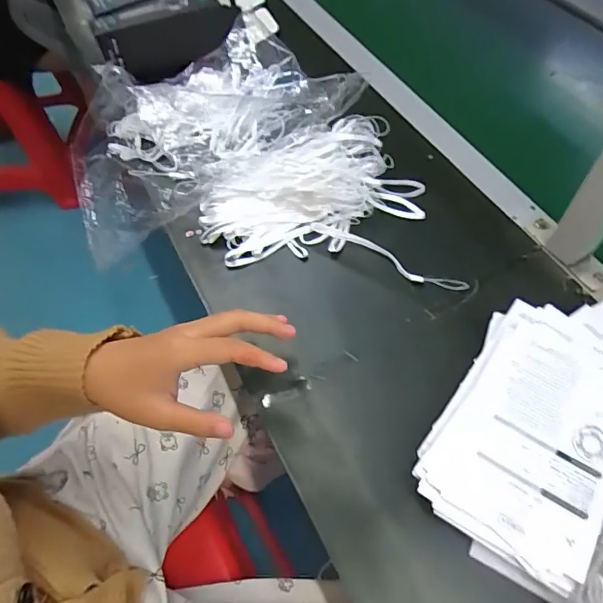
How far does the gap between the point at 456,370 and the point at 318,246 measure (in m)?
0.176

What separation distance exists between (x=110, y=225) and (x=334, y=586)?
44.3cm

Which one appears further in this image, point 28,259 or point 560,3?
point 28,259

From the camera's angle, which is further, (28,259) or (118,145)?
(28,259)

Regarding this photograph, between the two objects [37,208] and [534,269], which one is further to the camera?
[37,208]

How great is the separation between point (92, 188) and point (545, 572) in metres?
0.542

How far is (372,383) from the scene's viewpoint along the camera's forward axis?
1.301 ft

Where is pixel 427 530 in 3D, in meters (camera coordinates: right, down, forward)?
(0.093, 0.168, 0.355)

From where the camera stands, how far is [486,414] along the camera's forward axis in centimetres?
33.3

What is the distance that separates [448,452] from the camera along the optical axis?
32.6cm

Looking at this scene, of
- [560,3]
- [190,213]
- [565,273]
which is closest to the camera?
[565,273]

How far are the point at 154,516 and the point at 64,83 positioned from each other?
1586 mm

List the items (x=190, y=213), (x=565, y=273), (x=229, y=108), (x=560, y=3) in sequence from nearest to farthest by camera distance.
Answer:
1. (x=565, y=273)
2. (x=190, y=213)
3. (x=229, y=108)
4. (x=560, y=3)

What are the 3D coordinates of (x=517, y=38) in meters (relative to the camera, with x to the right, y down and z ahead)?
(0.395, -0.481, 0.858)

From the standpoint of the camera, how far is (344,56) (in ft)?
2.050

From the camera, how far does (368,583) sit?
347 millimetres

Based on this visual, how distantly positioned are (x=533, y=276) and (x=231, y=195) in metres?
0.303

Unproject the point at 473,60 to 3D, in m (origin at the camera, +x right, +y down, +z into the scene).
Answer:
(0.351, -0.493, 0.959)

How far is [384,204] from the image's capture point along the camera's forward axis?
0.484 meters

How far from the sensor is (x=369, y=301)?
0.442 meters

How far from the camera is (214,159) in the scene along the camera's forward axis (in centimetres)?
53.1

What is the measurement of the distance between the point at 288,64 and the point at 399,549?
505 millimetres

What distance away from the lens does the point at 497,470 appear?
1.042 ft
